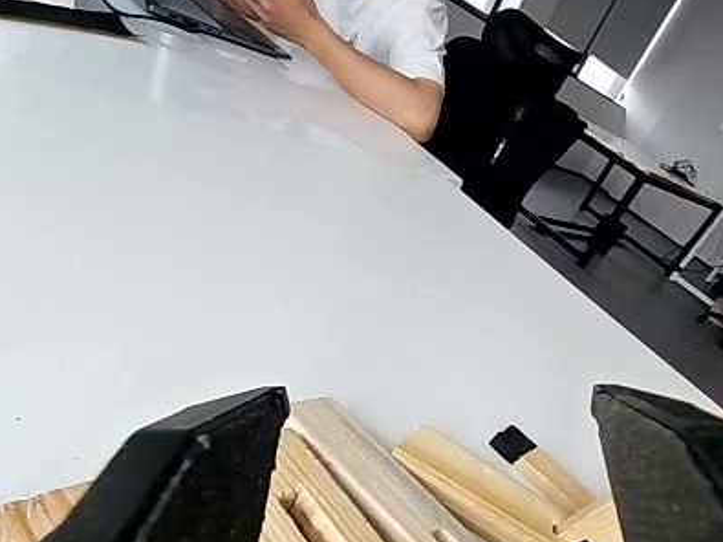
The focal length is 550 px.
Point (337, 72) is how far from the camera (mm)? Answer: Close to 983 mm.
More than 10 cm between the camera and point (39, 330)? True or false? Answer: True.
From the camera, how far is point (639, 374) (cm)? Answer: About 55.0 cm.
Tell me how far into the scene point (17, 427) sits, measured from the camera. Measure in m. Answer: Close to 0.233 m.
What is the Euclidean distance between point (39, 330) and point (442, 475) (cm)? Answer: Straight line: 21.2 cm.
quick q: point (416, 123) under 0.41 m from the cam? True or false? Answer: False.
